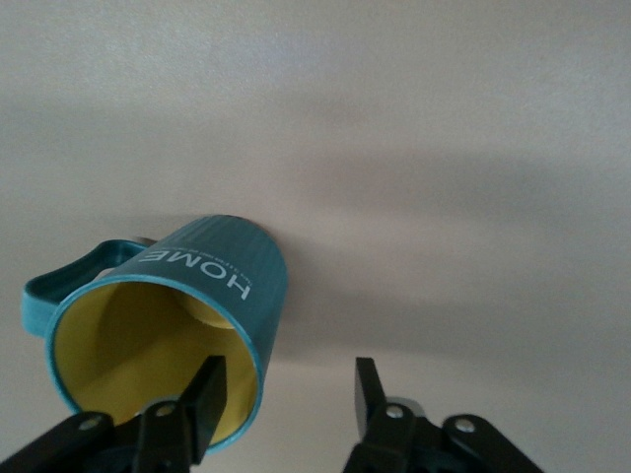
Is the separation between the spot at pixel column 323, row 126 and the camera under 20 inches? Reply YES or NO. YES
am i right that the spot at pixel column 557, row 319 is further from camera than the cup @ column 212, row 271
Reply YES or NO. YES
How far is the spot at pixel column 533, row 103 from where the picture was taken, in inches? 7.4 inches
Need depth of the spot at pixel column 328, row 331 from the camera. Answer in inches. 9.3 inches
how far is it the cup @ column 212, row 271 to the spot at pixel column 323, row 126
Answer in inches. 3.9 inches
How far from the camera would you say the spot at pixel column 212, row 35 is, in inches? 7.5 inches
